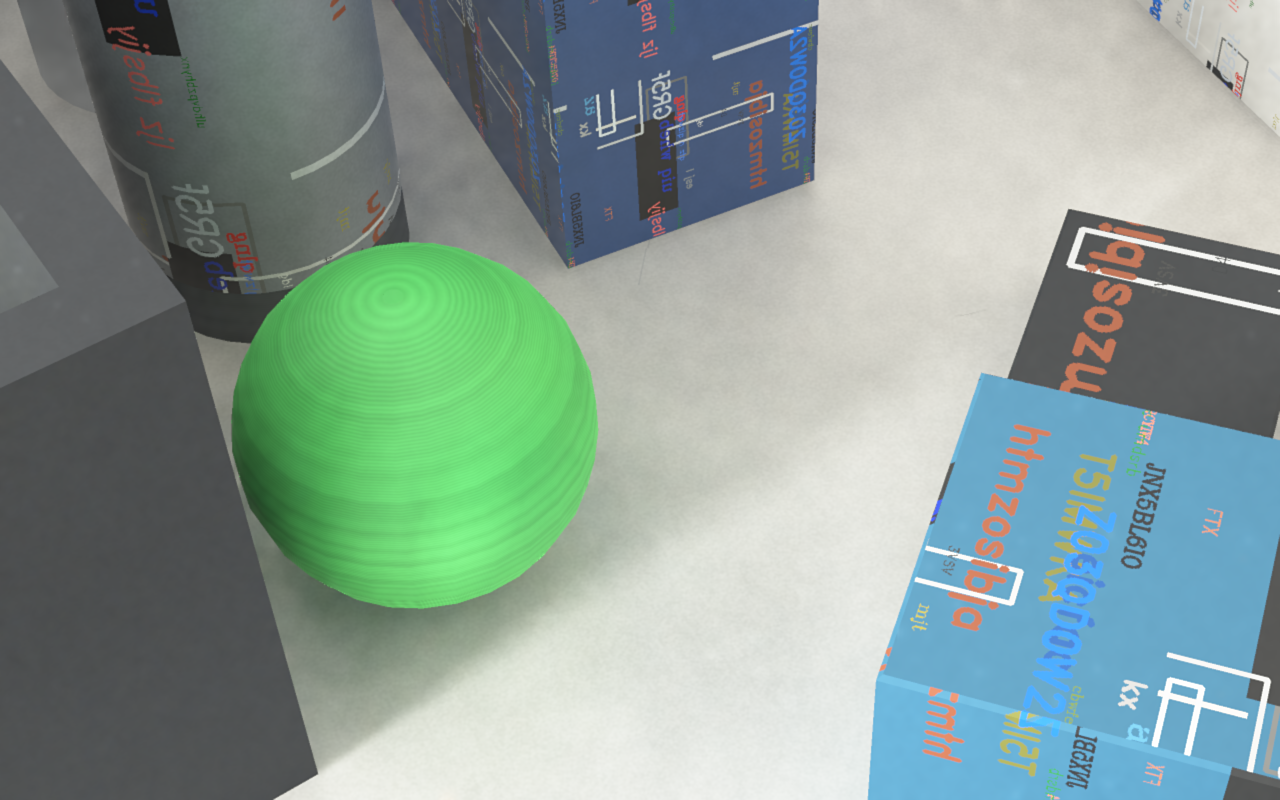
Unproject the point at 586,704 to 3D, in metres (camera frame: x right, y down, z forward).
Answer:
(-0.010, 0.055, 0.392)

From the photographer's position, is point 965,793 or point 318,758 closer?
point 965,793

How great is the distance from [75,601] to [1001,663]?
0.14 metres

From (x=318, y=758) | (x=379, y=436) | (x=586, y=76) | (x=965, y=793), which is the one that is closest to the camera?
(x=965, y=793)

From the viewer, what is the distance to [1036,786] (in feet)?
1.02

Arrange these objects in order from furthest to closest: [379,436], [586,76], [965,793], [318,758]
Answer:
[586,76], [318,758], [379,436], [965,793]

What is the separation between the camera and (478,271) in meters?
0.38

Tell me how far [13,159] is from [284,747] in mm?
115

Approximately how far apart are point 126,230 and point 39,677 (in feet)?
0.23

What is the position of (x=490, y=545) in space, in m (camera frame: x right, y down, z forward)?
(-0.026, 0.025, 0.373)

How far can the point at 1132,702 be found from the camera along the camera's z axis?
30.1cm

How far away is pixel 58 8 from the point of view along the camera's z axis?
488 mm

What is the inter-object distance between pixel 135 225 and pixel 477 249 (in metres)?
0.07

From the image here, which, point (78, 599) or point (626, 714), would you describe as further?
point (626, 714)

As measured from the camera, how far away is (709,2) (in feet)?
1.42

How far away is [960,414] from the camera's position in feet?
1.43

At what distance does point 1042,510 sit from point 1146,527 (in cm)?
1.5

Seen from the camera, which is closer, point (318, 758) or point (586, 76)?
point (318, 758)

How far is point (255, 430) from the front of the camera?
37.3 centimetres

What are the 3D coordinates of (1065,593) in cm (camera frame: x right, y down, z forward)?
(6.2, 2.8, 31.4)

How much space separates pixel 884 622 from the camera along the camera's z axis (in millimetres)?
402

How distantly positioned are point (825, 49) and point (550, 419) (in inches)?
6.96

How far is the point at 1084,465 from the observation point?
330 mm
